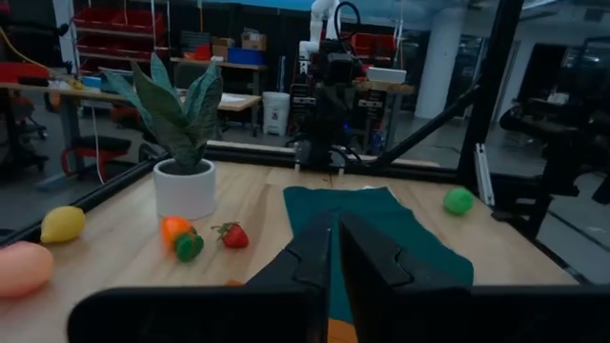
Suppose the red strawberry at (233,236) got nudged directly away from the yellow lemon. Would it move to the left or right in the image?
right
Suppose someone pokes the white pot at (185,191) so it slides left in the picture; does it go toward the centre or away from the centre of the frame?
away from the centre
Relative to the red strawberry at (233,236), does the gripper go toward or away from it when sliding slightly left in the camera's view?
toward
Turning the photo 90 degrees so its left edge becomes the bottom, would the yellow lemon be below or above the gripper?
below
